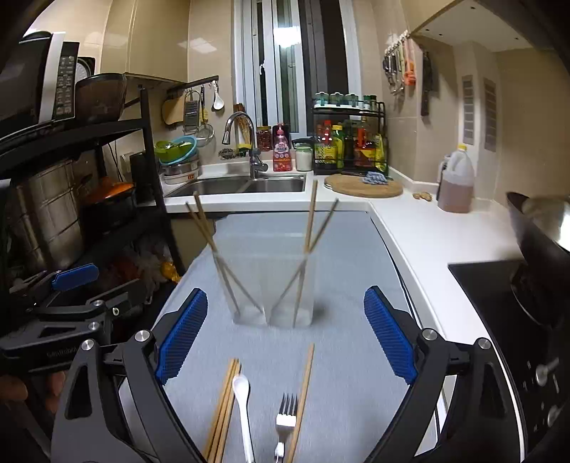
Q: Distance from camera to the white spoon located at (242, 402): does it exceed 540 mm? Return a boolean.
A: False
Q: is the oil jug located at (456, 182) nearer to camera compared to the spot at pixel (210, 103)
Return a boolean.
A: True
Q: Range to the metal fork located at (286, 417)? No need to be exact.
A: 21 cm
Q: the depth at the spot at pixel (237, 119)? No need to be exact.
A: 116 cm
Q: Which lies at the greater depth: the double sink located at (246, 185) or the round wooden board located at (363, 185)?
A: The double sink
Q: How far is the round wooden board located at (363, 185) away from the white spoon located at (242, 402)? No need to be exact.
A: 84 cm
